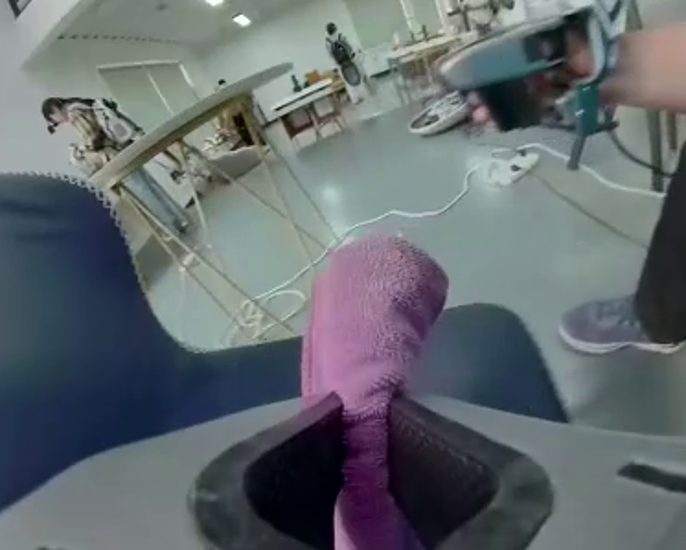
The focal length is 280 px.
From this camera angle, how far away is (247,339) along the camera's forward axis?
98.5 cm

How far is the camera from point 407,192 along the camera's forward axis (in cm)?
120.3

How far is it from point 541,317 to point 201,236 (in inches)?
83.91

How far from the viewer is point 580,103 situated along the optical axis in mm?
158

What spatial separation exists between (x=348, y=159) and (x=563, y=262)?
59.45 inches

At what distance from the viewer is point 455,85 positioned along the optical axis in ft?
0.563

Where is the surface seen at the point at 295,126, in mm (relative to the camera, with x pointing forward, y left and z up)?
(2572, 499, 1510)

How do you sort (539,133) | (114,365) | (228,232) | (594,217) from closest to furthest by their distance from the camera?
(114,365) < (594,217) < (539,133) < (228,232)

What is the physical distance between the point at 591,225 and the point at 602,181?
276 mm

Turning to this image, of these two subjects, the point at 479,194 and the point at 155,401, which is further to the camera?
the point at 479,194

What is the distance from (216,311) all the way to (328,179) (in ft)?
3.381

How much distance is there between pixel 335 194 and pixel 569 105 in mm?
1375

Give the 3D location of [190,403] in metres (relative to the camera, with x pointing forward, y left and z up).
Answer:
(0.281, 0.173, -0.147)

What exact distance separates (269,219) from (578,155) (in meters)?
1.585

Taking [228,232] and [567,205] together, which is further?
[228,232]

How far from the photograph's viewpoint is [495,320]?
8.45 inches

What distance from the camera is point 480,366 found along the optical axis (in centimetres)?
19.4

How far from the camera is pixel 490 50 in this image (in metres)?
0.156

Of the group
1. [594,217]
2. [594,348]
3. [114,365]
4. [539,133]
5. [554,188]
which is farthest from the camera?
[539,133]

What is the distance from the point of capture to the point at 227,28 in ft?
14.699

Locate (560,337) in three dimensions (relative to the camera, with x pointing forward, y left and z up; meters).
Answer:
(0.528, -0.494, -0.151)

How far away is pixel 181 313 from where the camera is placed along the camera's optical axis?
131.8cm

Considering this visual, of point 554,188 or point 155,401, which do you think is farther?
point 554,188
